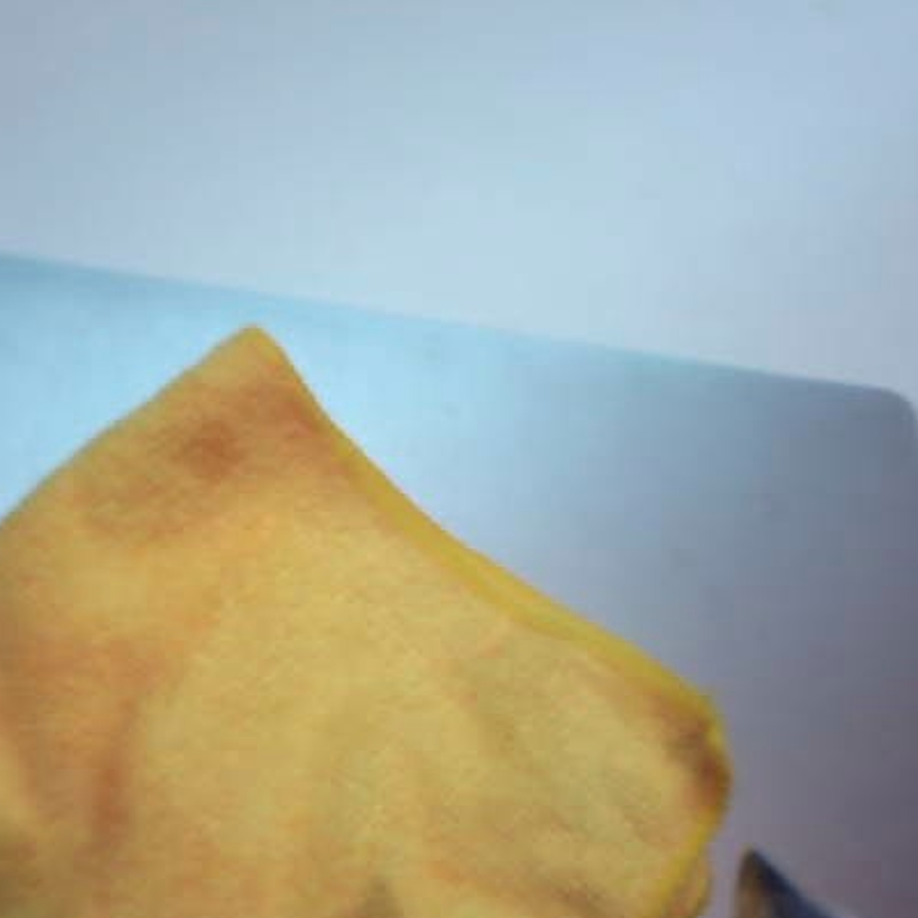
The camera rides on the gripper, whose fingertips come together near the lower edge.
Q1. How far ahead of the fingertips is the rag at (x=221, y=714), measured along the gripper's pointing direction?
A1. The rag at (x=221, y=714) is 0.087 m ahead.

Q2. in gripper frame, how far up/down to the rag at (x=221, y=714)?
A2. Move the gripper 0.057 m down.

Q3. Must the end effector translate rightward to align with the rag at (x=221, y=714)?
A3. no

